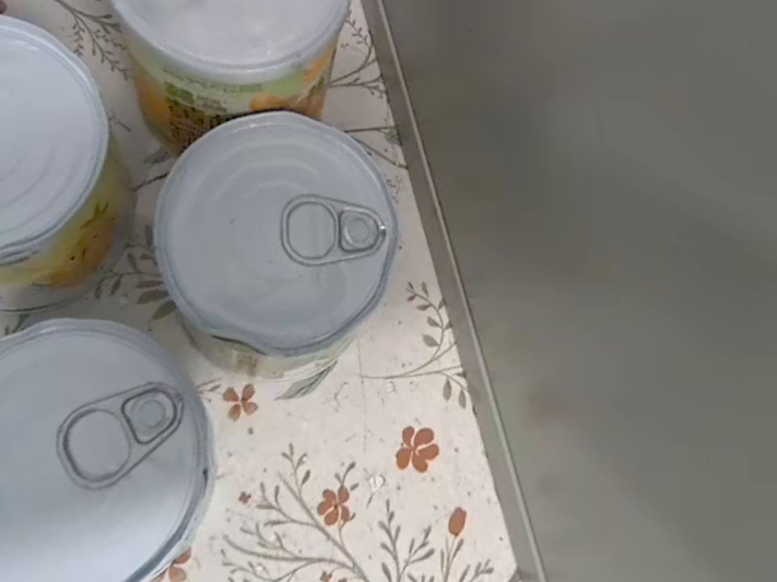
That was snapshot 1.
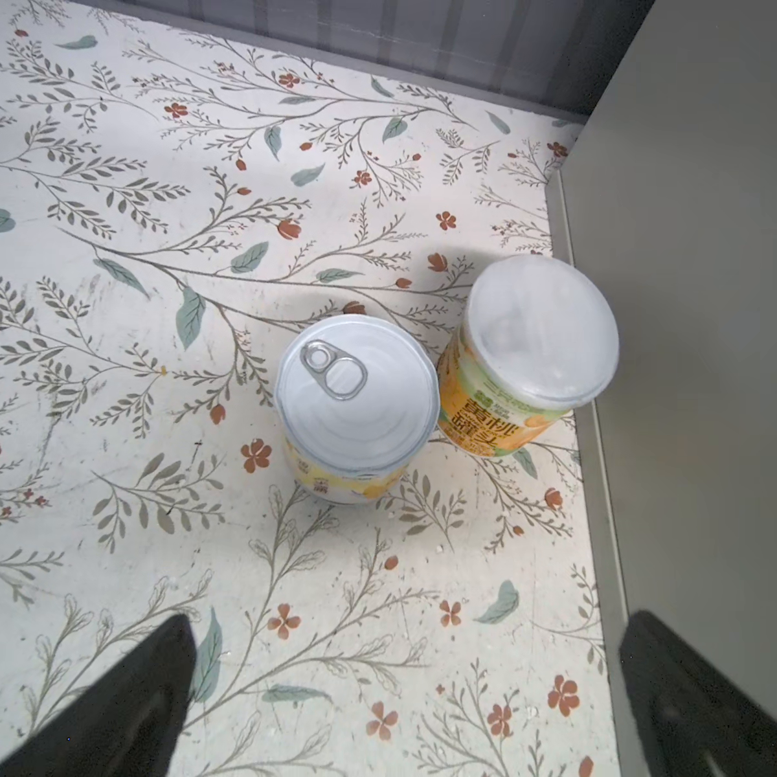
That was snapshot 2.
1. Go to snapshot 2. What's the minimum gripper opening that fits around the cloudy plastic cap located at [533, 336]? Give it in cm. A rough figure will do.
Roughly 8 cm.
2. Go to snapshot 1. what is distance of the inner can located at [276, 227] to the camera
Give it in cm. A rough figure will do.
It's 23 cm away.
